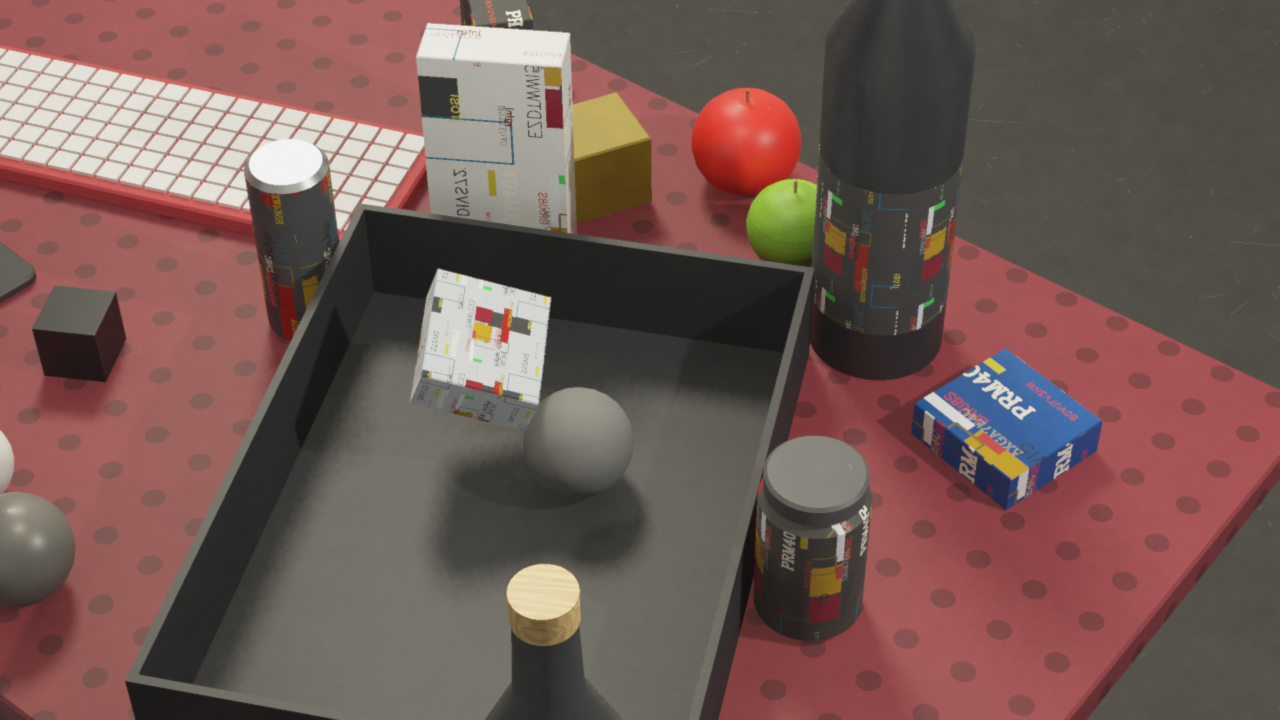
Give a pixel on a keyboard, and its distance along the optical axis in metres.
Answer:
(180, 142), 1.610 metres

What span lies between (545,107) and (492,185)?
7.7 cm

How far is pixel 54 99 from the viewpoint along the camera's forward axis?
164.7 centimetres

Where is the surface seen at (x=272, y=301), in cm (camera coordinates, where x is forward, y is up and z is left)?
(146.2, 3.8, 23.8)

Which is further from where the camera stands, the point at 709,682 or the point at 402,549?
the point at 402,549

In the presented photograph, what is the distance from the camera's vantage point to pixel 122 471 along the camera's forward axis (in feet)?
4.597

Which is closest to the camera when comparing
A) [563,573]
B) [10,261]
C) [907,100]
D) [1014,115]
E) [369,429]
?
[563,573]

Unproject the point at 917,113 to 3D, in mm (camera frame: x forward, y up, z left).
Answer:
(1306, 142, -160)

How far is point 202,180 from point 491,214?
8.92 inches

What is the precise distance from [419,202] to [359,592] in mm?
360

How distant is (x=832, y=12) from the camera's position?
2.797 meters

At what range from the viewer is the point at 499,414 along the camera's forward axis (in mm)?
1347

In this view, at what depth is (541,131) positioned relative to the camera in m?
1.443

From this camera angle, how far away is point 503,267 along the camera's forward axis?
1.473 m

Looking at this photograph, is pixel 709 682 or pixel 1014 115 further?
pixel 1014 115

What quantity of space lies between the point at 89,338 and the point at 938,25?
1.860 ft

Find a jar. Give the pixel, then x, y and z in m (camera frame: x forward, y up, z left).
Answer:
(812,538), at (1.232, -0.097, -0.094)

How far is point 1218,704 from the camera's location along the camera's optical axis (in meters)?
2.025

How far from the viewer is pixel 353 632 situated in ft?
4.277
